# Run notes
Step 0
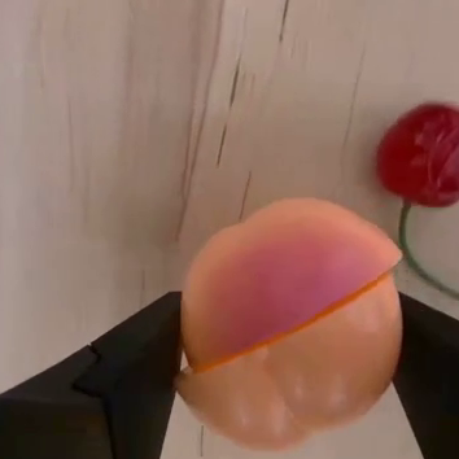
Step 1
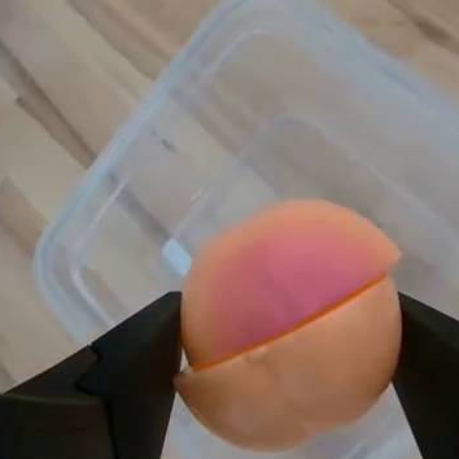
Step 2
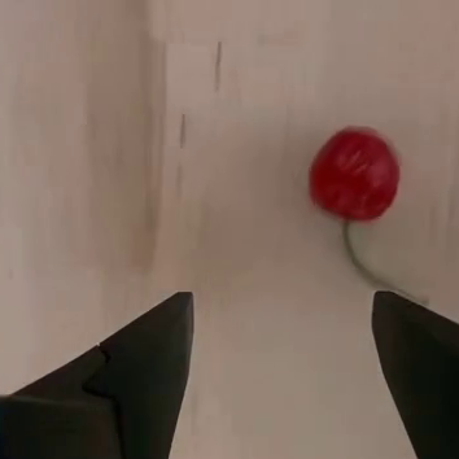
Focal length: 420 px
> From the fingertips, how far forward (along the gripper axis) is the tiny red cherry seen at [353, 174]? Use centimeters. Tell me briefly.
Something like 1.6 cm.
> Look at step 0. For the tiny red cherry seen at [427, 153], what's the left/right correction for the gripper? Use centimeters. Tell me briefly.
I'd say 3.2 cm to the right.
